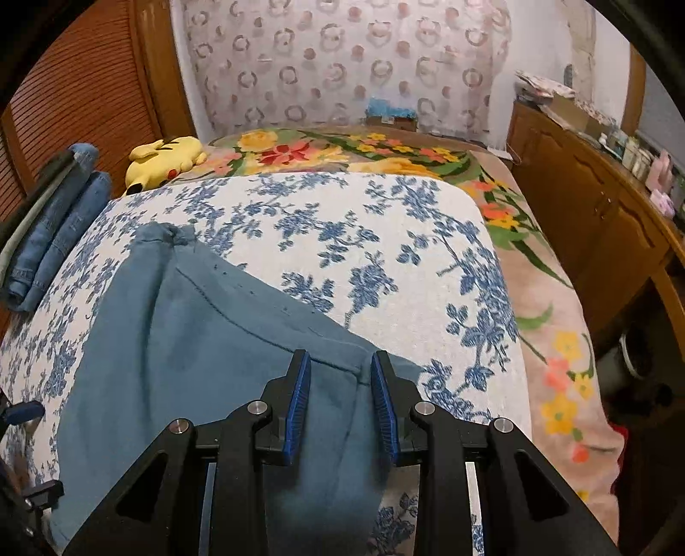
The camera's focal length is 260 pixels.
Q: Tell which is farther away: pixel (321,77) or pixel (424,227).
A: pixel (321,77)
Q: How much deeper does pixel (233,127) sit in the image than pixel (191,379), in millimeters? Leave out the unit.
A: 1550
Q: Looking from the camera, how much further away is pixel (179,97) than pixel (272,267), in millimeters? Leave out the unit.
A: 1145
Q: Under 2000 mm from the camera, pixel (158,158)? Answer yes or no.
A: Yes
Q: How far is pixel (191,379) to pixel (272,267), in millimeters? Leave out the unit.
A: 95
